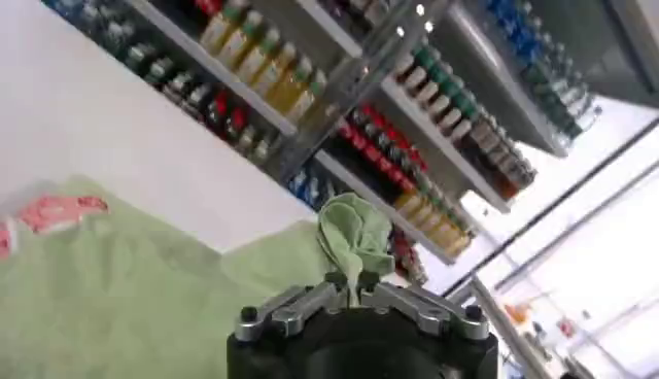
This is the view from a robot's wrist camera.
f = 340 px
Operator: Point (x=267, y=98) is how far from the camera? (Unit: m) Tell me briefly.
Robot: The depth of point (x=267, y=98) is 1.21 m.
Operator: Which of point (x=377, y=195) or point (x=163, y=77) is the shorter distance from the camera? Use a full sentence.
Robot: In this photo, of point (x=377, y=195) and point (x=163, y=77), the one closer to the camera is point (x=163, y=77).
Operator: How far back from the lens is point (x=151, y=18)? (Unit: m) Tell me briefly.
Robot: The range from the camera to point (x=151, y=18) is 1.02 m.
